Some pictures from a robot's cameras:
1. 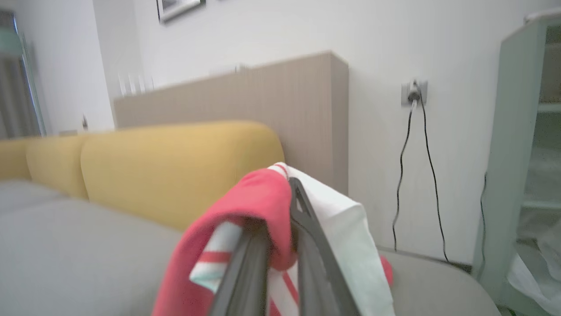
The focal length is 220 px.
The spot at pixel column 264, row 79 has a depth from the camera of three feet.
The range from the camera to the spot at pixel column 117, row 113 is four feet.
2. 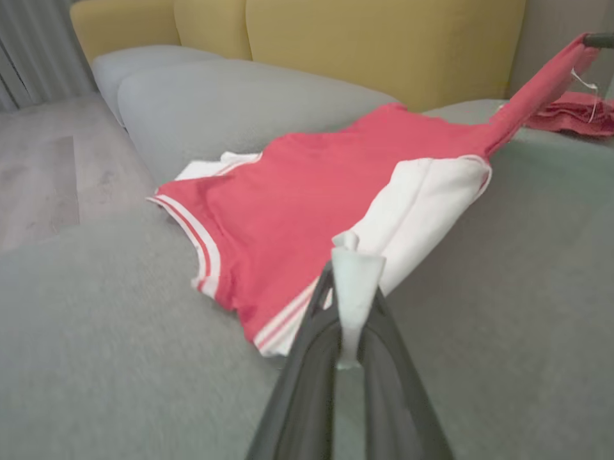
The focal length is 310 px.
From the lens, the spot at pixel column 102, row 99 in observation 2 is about nine feet away.
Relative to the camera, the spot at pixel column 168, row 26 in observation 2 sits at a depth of eight feet.
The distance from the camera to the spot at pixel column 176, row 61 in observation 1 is five feet.
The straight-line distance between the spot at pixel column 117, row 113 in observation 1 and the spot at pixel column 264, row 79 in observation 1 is four feet.
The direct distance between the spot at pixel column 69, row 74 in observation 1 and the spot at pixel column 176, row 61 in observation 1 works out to three feet.
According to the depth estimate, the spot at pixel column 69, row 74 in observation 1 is five feet from the camera.
